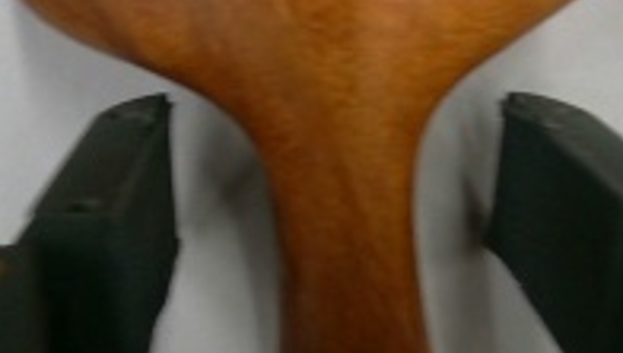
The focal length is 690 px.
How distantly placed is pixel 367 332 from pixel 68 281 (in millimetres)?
32

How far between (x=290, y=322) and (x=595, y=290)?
0.109ft

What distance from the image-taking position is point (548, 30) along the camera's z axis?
11.1cm

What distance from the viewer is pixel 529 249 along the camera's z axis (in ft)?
0.293

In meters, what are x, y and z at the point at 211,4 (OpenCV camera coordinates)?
(-0.011, -0.019, 0.076)

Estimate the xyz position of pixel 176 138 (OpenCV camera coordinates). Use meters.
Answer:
(-0.022, -0.006, 0.110)

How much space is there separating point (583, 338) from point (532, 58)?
0.049 meters

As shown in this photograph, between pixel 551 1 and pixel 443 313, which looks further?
pixel 443 313

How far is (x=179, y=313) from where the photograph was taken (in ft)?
0.360

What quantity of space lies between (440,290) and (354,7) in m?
0.053

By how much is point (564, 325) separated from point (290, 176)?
3.7 centimetres

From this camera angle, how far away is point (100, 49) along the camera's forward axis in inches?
2.94

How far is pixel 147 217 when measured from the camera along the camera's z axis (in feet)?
0.259

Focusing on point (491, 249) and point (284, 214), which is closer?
point (284, 214)

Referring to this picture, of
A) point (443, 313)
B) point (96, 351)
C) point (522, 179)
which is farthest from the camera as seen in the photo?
point (443, 313)

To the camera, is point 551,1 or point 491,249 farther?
point 491,249

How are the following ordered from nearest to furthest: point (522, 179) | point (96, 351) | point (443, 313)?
1. point (96, 351)
2. point (522, 179)
3. point (443, 313)

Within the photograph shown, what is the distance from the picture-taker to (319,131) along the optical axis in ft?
0.258

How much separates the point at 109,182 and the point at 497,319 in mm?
67

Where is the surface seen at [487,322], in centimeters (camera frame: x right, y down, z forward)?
(2.8, 2.3, 11.0)

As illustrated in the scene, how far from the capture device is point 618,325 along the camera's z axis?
74 millimetres

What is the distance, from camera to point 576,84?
0.363ft

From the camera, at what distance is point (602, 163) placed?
76 millimetres
